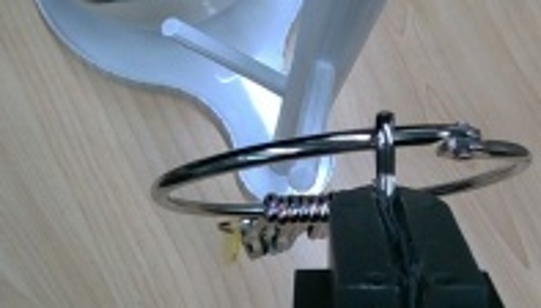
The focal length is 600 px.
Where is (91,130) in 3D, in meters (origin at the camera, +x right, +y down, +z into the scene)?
(-0.103, -0.013, 0.364)

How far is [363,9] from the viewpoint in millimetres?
140

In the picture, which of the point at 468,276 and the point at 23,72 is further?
the point at 23,72

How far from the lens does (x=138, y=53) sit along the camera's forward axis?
0.362 metres

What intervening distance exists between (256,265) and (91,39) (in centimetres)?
16.2

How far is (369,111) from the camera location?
374 mm

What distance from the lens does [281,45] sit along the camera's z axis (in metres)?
0.376

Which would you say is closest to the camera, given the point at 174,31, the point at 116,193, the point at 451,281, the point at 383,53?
the point at 451,281

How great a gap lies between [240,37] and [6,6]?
0.139 m

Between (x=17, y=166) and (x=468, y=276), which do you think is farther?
(x=17, y=166)

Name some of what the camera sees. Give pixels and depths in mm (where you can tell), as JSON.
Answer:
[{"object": "silver key ring", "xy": [341, 169]}, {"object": "post", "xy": [347, 9], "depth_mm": 141}, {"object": "short peg", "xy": [223, 53], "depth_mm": 214}]

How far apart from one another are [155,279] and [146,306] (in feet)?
0.052

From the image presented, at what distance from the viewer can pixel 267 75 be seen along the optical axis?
0.222m

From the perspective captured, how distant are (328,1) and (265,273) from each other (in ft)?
0.766

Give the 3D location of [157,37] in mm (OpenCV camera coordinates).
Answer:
(-65, -68, 364)

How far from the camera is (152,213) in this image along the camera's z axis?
13.92 inches

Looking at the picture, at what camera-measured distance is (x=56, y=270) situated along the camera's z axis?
344 millimetres

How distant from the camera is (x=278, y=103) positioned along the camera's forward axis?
0.361 meters
